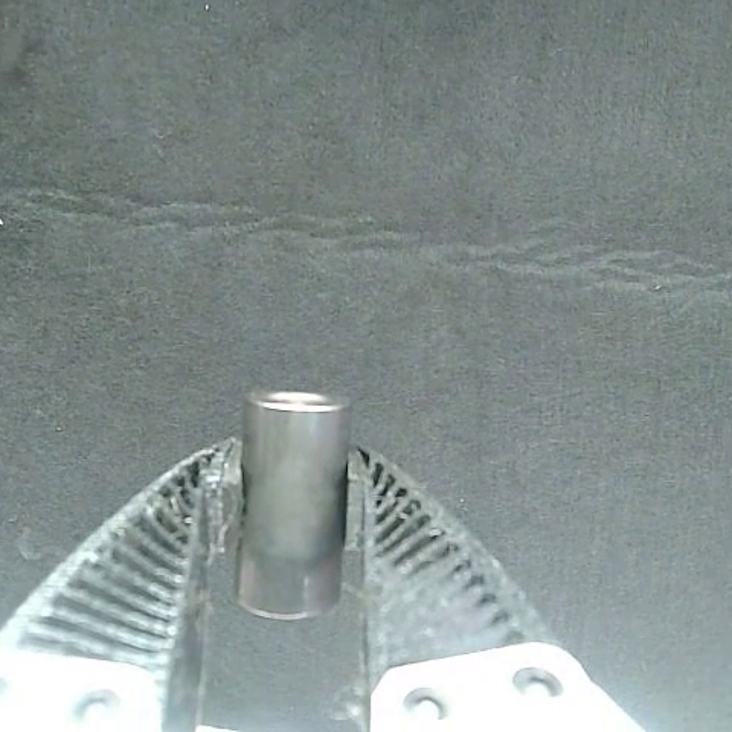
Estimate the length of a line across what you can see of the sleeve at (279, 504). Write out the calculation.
Actual span ≈ 1.9 cm
Endpoints: (244, 503), (346, 507)
Span in the image = √((346 − 244)² + (507 − 503)²) = 102 px
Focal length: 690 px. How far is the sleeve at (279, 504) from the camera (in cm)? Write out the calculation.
Distance from the camera = focal length × actual span / span in the image = 690 × 1.9 / 102 = 12.9 cm
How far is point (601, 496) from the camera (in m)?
0.291
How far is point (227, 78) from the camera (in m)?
0.271
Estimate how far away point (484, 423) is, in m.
0.285
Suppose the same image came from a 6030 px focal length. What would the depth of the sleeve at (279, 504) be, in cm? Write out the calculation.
Distance from the camera = focal length × actual span / span in the image = 6030 × 1.9 / 102 = 112.3 cm
